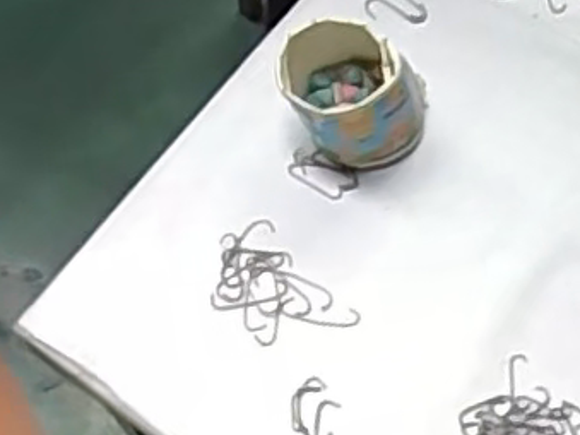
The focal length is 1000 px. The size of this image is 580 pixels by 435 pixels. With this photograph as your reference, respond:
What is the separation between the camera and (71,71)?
182.0cm

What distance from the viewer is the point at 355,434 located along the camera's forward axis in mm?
588

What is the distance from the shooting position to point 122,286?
24.98 inches

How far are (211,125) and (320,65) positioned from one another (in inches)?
3.37

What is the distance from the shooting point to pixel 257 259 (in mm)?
636

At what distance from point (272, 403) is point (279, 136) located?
17.7 centimetres

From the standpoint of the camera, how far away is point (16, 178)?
5.272ft

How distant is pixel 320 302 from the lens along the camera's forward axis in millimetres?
625

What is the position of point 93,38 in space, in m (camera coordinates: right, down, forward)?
(-0.346, -0.318, 1.781)

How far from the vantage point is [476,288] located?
24.44 inches

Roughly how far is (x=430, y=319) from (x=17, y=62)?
4.527ft

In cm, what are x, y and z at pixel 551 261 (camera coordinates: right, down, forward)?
(16.6, 2.7, 62.5)

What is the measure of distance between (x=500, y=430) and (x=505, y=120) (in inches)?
8.23

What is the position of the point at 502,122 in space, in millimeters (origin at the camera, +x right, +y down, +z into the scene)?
(145, -65, 667)

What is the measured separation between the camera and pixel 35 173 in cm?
160.2

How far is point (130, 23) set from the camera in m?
1.75

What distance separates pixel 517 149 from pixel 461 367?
0.15 meters
